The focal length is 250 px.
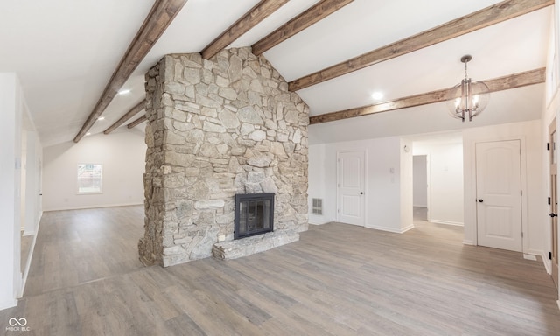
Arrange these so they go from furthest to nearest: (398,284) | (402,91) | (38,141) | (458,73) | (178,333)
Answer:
(38,141), (402,91), (458,73), (398,284), (178,333)

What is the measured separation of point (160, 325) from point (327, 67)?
443cm

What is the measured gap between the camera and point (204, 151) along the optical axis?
13.1 ft

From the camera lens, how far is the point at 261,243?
4328 millimetres

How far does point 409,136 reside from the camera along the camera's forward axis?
19.6 ft

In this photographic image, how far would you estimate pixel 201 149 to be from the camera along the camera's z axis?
3963 millimetres

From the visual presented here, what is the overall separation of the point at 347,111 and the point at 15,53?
5.08 metres

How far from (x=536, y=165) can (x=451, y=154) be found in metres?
2.92

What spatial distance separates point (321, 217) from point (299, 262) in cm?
355

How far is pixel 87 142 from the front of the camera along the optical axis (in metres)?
10.1

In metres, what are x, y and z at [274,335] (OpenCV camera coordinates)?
(-0.05, 1.39, 2.09)

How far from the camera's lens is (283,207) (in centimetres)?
526

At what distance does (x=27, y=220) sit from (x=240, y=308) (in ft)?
21.5

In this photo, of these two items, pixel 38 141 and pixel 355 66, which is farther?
pixel 38 141

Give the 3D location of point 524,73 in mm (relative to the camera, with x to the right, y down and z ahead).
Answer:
(3442, -1324, 3545)

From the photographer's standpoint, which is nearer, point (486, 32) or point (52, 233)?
point (486, 32)

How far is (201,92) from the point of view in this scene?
13.2 ft

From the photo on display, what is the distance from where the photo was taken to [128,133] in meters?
11.0

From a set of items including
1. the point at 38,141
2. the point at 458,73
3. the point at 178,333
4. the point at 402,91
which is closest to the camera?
the point at 178,333

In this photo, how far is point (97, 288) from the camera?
2887mm

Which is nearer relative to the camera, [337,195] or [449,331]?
[449,331]

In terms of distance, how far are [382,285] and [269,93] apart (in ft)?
12.7

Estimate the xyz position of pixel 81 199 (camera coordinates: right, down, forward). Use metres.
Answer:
(-7.83, 1.23, 9.95)
